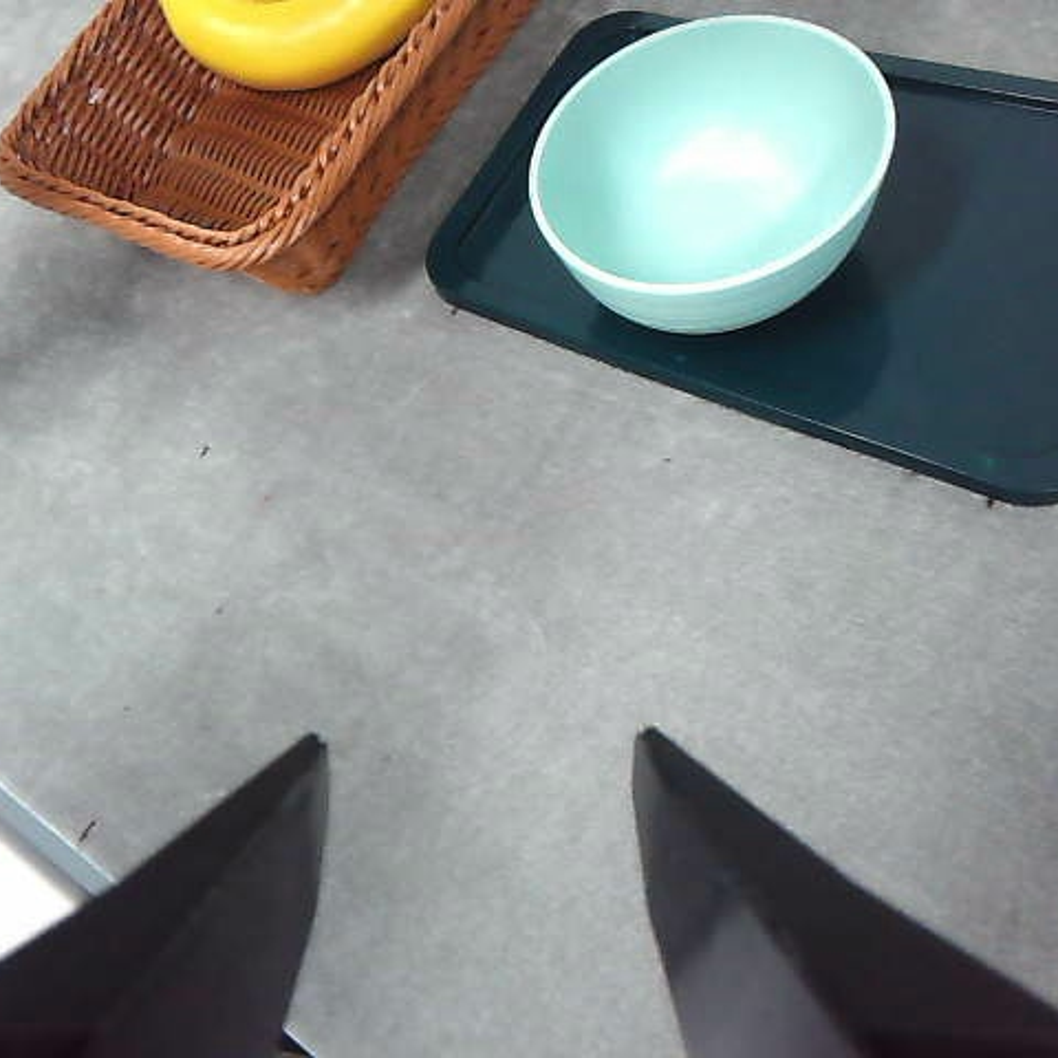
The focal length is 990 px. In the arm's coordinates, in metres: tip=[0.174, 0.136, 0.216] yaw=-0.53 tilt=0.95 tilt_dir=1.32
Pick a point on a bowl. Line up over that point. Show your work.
Bowl: pixel (719, 166)
Where the gripper would land: (718, 958)
Offset right in the picture: about 0.037 m
Offset up in the picture: about 0.278 m
Picture right, in the arm's axes = (cos(yaw), sin(yaw)) = (cos(-0.53), sin(-0.53)) = (0.863, -0.506)
Picture up, in the arm's axes = (-sin(yaw), cos(yaw)) = (0.506, 0.863)
Move = offset right * picture right + offset up * picture up = 0.037 * (0.863, -0.506) + 0.278 * (0.506, 0.863) = (0.173, 0.221) m
New position = tip + move = (0.174, 0.136) + (0.173, 0.221) = (0.347, 0.357) m
Length of the move = sqrt(0.173^2 + 0.221^2) = 0.281 m
Lined up before moving (within 0.02 m)? 0.281 >= 0.02, so no
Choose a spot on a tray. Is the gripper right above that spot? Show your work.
Tray: pixel (988, 333)
Where the gripper would land: (718, 958)
Offset right in the picture: about 0.113 m
Offset up in the picture: about 0.189 m
Picture right, in the arm's axes = (cos(yaw), sin(yaw)) = (cos(-0.53), sin(-0.53)) = (0.863, -0.506)
Picture up, in the arm's axes = (-sin(yaw), cos(yaw)) = (0.506, 0.863)
Move = offset right * picture right + offset up * picture up = 0.113 * (0.863, -0.506) + 0.189 * (0.506, 0.863) = (0.193, 0.106) m
New position = tip + move = (0.174, 0.136) + (0.193, 0.106) = (0.367, 0.242) m
Length of the move = sqrt(0.193^2 + 0.106^2) = 0.220 m
Lined up (within 0.02 m)? 0.220 >= 0.02, so no
